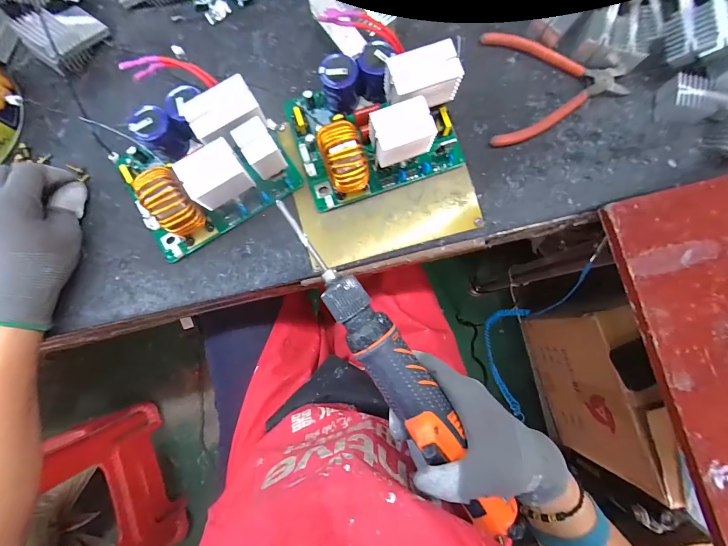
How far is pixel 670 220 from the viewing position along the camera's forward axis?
1.022ft

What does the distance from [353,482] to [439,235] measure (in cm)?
21.8

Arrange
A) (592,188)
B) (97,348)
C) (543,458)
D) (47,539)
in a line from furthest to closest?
1. (97,348)
2. (47,539)
3. (592,188)
4. (543,458)

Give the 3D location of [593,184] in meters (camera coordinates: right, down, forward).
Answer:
(0.223, -0.086, 0.326)

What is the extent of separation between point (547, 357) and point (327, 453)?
0.777 metres

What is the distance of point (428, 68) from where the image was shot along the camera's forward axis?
27.0cm

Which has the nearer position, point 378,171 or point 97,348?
point 378,171

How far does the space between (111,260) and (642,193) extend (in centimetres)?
51.1

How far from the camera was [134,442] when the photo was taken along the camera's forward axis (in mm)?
925

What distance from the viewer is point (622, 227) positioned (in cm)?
31.0

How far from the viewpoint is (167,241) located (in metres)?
0.320

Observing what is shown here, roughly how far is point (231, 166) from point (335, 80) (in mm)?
123

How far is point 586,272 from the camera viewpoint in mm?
454

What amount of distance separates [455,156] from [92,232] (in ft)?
1.192

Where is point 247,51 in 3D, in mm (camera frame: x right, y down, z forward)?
(-124, -236, 356)

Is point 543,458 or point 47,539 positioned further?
point 47,539

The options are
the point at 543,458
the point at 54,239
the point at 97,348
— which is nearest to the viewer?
the point at 543,458

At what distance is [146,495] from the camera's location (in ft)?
2.893

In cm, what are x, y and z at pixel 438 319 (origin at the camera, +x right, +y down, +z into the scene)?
(10.3, 6.5, 46.5)

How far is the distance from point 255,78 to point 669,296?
0.453 meters

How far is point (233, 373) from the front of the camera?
440 millimetres

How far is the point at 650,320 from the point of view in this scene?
0.295 meters
